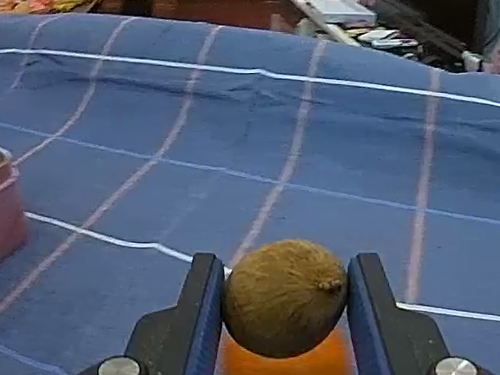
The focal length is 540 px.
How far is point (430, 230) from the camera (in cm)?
29.8
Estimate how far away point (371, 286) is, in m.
0.103
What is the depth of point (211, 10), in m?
4.059
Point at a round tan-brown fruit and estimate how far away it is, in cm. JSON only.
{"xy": [286, 294], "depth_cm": 10.8}
